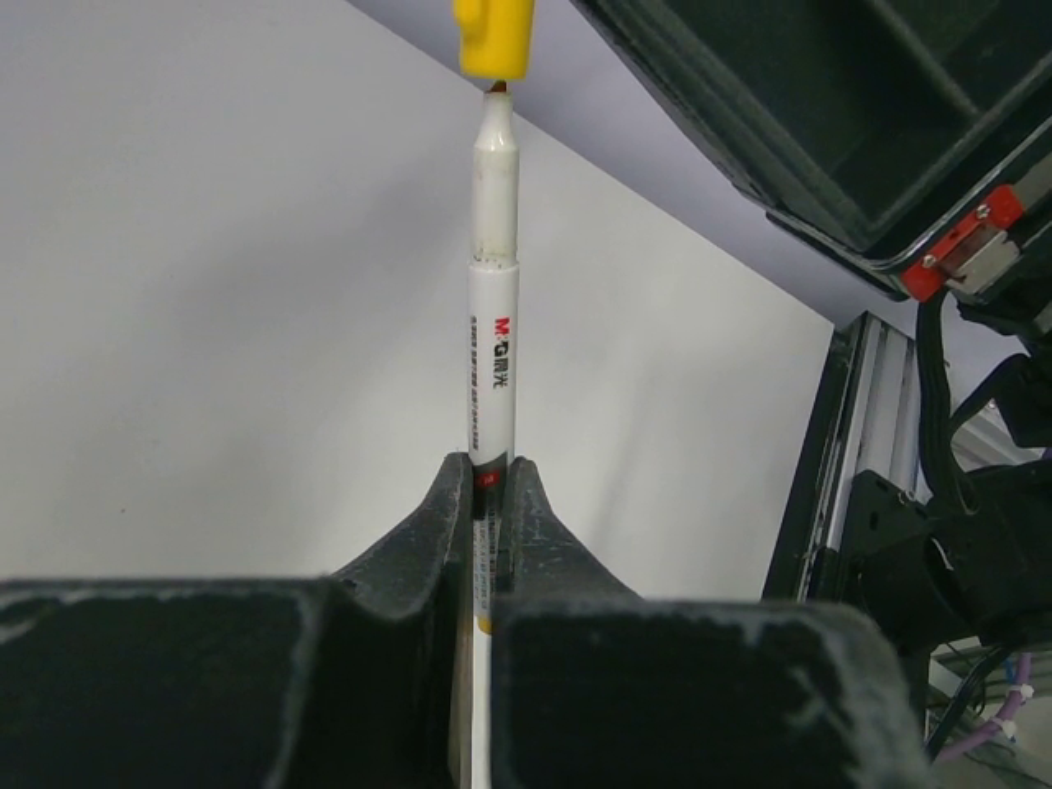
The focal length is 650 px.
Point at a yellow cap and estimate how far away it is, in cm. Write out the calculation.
Location: (495, 25)
Opposite edges: (461, 40), (530, 40)
Span in pixels = 530 - 461 = 69 px
Real span ≈ 1.1 cm
Depth = focal length * real span / span in pixels = 650 * 1.1 / 69 = 10.4 cm
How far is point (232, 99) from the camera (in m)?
0.473
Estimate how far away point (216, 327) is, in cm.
37.1
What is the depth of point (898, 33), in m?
0.093
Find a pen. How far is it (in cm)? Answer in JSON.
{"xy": [495, 184], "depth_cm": 10.9}
